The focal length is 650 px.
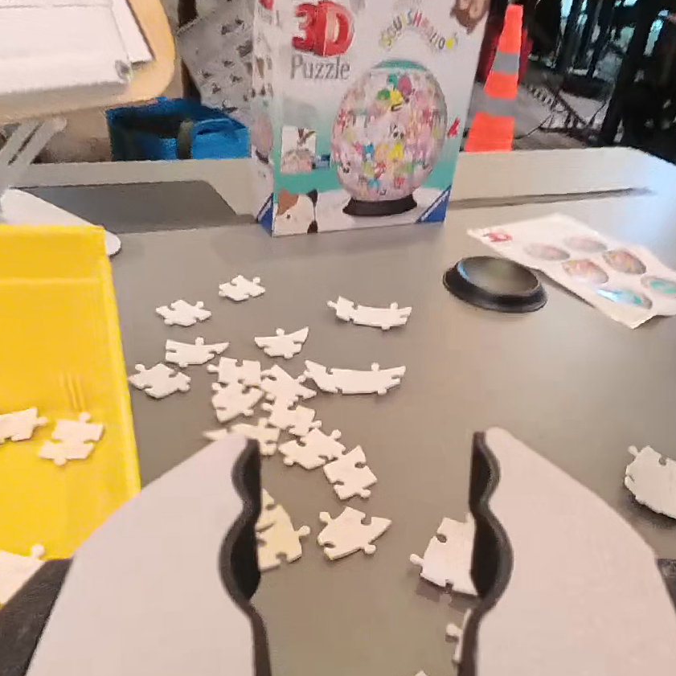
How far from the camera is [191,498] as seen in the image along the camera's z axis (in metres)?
0.102

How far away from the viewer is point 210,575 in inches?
3.33

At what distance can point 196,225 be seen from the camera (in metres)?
0.628

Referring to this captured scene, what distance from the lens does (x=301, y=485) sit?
342mm

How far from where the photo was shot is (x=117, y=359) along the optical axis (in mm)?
246

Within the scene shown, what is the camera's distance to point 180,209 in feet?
2.158

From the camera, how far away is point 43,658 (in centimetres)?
7.1

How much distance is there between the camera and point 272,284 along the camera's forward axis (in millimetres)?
545
